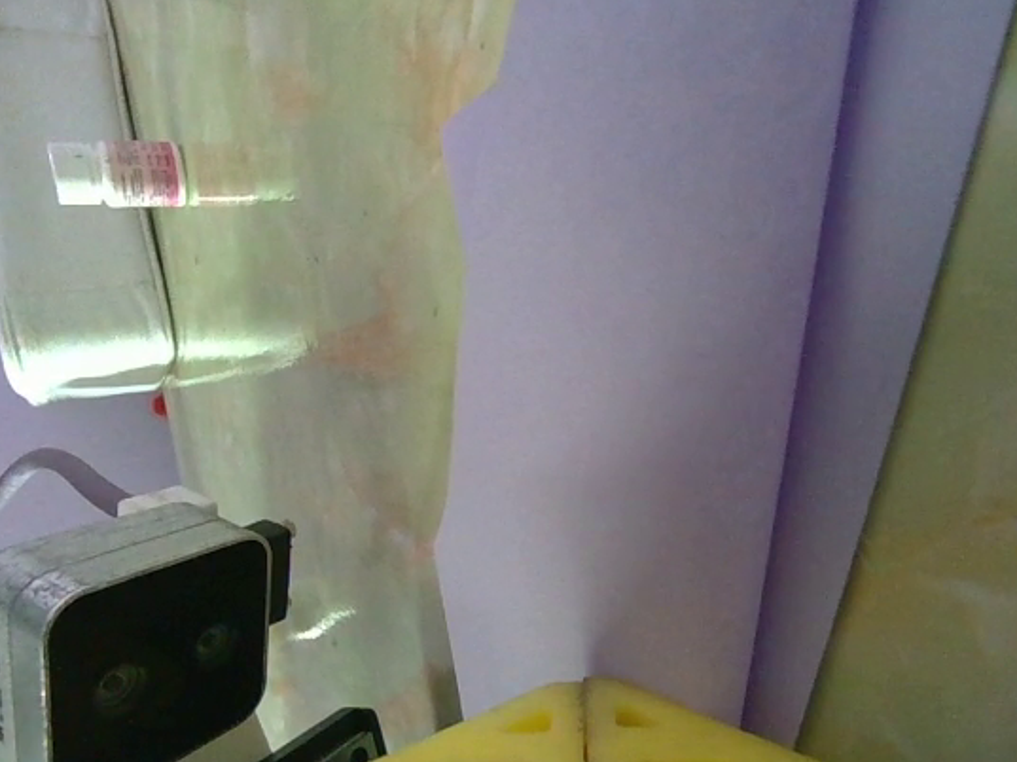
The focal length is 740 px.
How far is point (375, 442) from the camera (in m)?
0.18
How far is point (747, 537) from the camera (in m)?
0.07
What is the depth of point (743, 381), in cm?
6.8
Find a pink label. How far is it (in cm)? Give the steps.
Pixel: (144, 167)
Opposite edges: (145, 143), (145, 205)
Size in the image = 205 − 143 = 62 px
True size ≈ 2.8 cm
Distance from the camera = focal length × true size / size in the image = 740 × 2.8 / 62 = 33.4 cm
